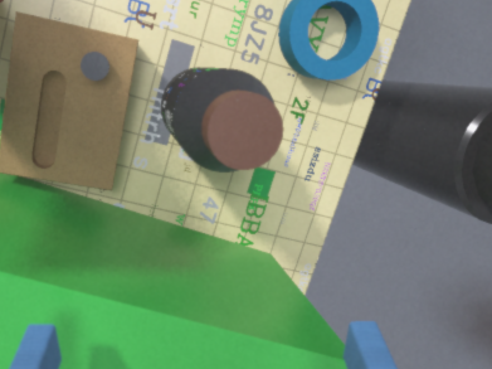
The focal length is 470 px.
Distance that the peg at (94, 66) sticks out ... 9 mm
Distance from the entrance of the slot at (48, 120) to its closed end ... 7 mm
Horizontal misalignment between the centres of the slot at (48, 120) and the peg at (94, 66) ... 37 mm
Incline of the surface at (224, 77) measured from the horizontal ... 64°
